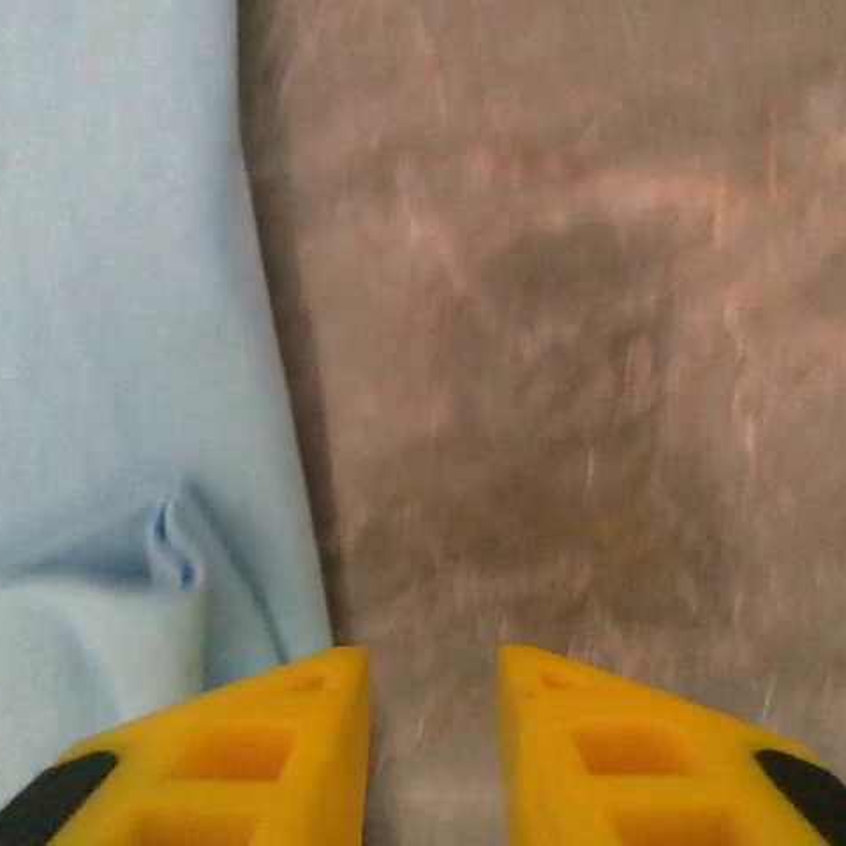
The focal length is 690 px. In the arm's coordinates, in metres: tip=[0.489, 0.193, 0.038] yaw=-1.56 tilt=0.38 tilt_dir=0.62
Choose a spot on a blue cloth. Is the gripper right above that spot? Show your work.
Blue cloth: pixel (37, 318)
Going straight down, the gripper lands at: (455, 629)
Offset right in the picture ≈ -0.068 m
Offset up in the picture ≈ 0.048 m
Picture right, in the arm's axes = (cos(yaw), sin(yaw)) = (cos(-1.56), sin(-1.56)) = (0.011, -1.000)
Picture up, in the arm's axes = (-sin(yaw), cos(yaw)) = (1.000, 0.011)
Move = offset right * picture right + offset up * picture up = -0.068 * (0.011, -1.000) + 0.048 * (1.000, 0.011) = (0.047, 0.069) m
Goal = tip + move = (0.489, 0.193) + (0.047, 0.069) = (0.536, 0.262) m
Distance to move = sqrt(0.047^2 + 0.069^2) = 0.083 m
Lined up (within 0.02 m)? 0.083 >= 0.02, so no
